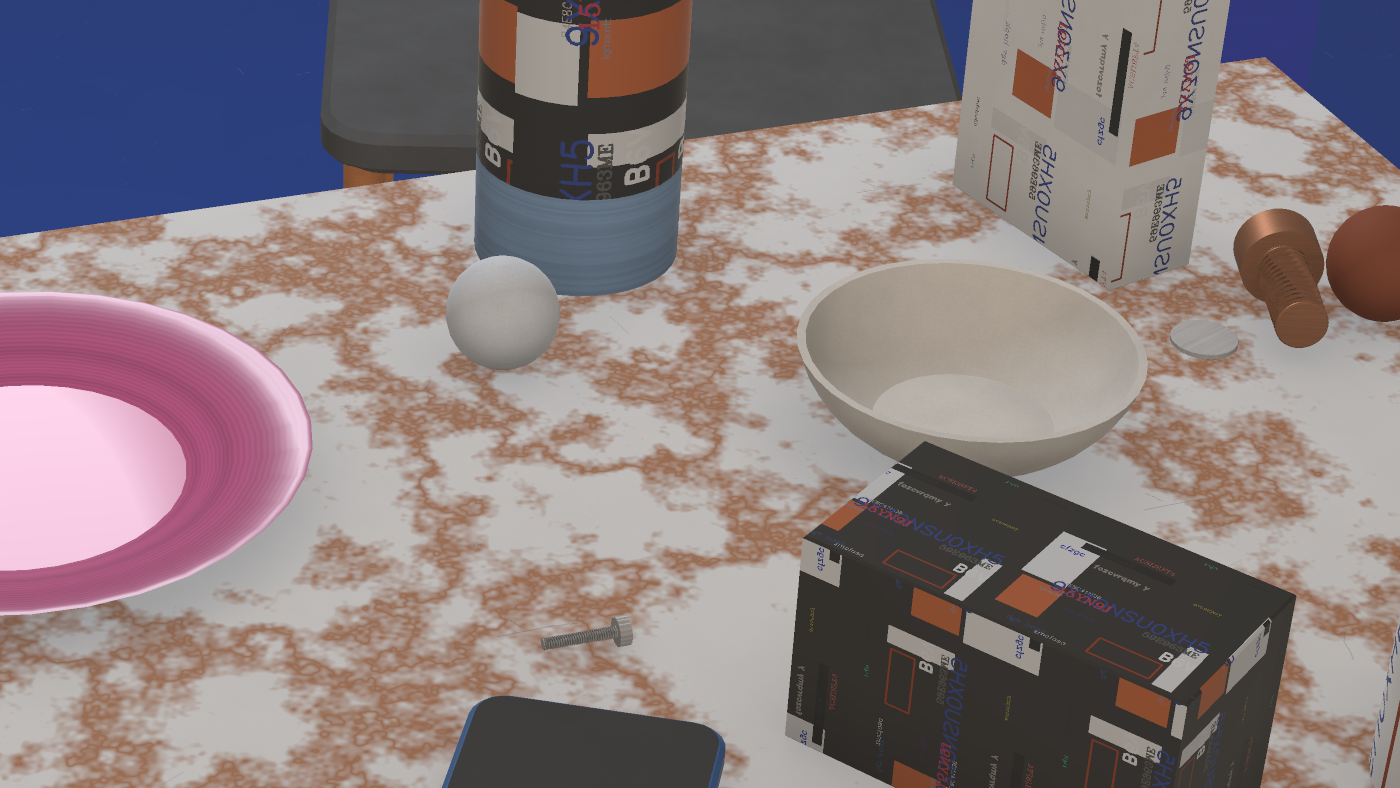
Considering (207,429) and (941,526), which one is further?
(207,429)

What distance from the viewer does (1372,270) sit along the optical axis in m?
1.188

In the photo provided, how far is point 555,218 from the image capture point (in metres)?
1.180

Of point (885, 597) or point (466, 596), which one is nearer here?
point (885, 597)

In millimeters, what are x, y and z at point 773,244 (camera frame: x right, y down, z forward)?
(28, -56, 1237)

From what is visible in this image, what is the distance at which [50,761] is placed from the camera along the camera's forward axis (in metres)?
0.954

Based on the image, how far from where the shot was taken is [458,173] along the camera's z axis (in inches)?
50.02

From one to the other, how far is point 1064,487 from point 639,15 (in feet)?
0.724

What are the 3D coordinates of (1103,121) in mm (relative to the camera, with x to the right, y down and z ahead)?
(147, -100, 1198)

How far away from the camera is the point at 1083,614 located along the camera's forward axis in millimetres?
920

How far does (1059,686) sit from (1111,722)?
0.018m

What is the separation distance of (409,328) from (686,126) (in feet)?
3.426

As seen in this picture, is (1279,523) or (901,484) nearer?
(901,484)

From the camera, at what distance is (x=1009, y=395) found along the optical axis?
1148 millimetres

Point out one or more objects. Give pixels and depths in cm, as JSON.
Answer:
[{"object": "coin", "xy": [1204, 339], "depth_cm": 119.2}, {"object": "ball", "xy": [502, 312], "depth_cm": 112.5}]

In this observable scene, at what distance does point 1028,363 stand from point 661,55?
6.65 inches

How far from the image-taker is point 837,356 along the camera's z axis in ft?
3.734

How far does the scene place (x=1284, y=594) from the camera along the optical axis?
93.3 centimetres
